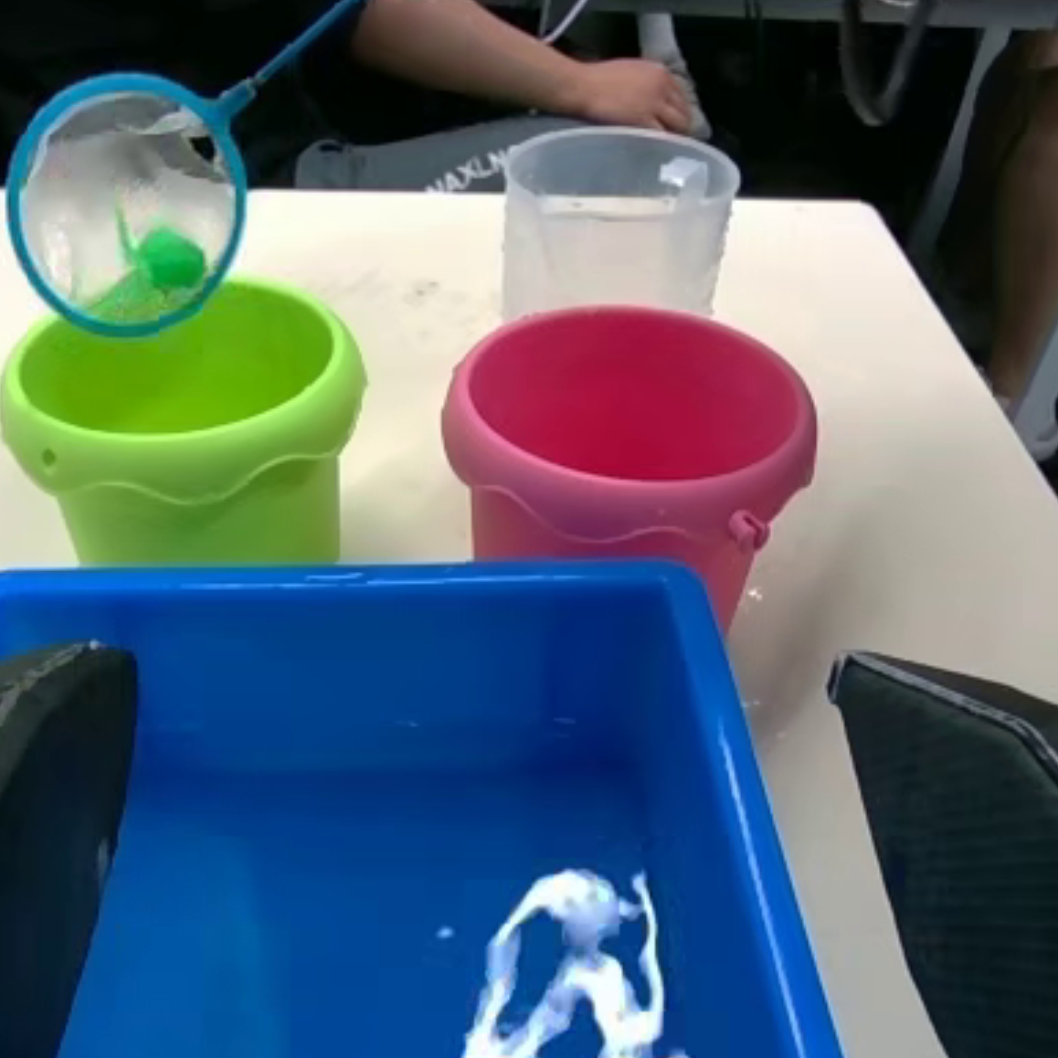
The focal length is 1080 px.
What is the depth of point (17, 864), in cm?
6.7
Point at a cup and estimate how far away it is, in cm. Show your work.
Location: (571, 231)
Opposite edges: (505, 224), (724, 224)
Span in the image = 724 - 505 = 219 px
Physical span: about 8.3 cm
Distance = focal length * physical span / span in the image = 1080 * 8.3 / 219 = 40.9 cm
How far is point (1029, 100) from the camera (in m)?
1.15
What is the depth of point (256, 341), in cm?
35.7
